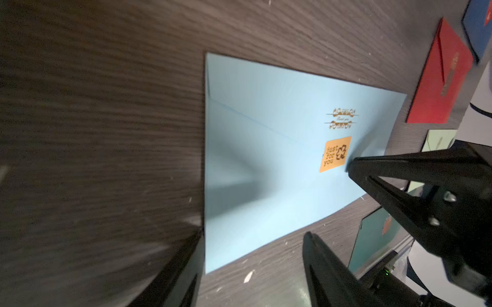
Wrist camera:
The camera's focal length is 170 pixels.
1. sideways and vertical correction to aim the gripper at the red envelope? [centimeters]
It needs 27.6 centimeters right and 8.3 centimeters up.
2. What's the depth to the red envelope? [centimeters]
23.6 centimeters or so.
